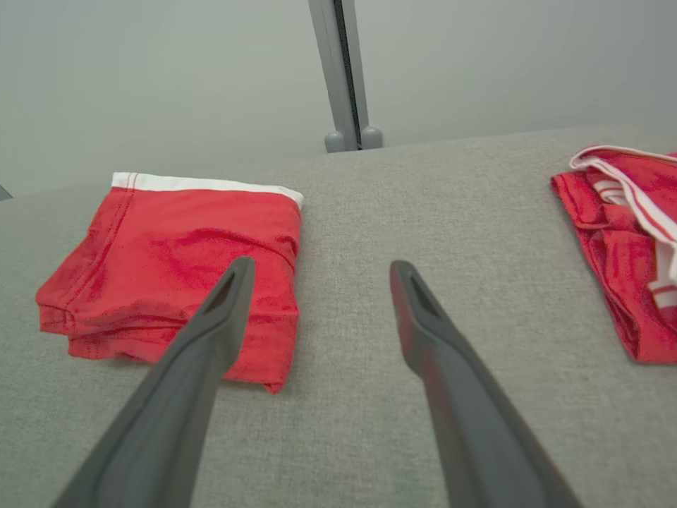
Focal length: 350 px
Find the distance between the surface at [162, 78] and the camera. I need it in mm.
=> 616
Quick one: how much further out is the surface at [127, 80] than the surface at [381, 302], in mm?
=> 403
Is the surface at [575, 236] more distant from the camera than 340 millimeters?
=> No.
depth of the surface at [393, 238]
I need it in mm.
=> 262
Which one's further back, the surface at [452, 396] or the surface at [556, 346]?
=> surface at [556, 346]
What's the straight distance from the surface at [575, 236] over to the surface at [556, 346], in mm?
=> 90
Length of the straight line joining the surface at [393, 238] and the surface at [127, 80], in mm?
=> 653
